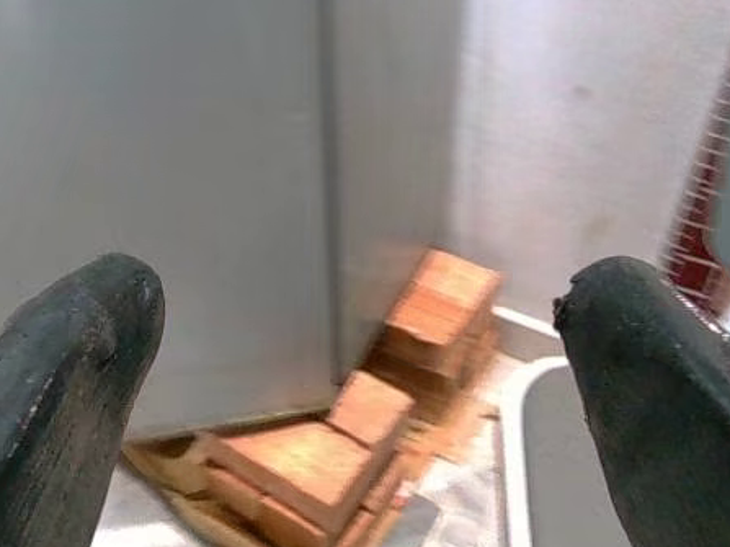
Compute the depth of point (585, 353) in camera coordinates. Answer in a sentence. It's roughly 3.8 inches from the lens.
Tell me: point (469, 400) or point (7, 348), which is nearer the camera? Answer in a sentence. Point (7, 348) is closer.
is point (288, 436) more distant from the lens than point (418, 351)
Return a boolean. False
How far is point (342, 216) from where the picture was taken? Tell me briefly. 25.4 inches or so.
What's the depth of point (474, 350) in this frame? Tell me briefly. Estimated at 41.2 inches.
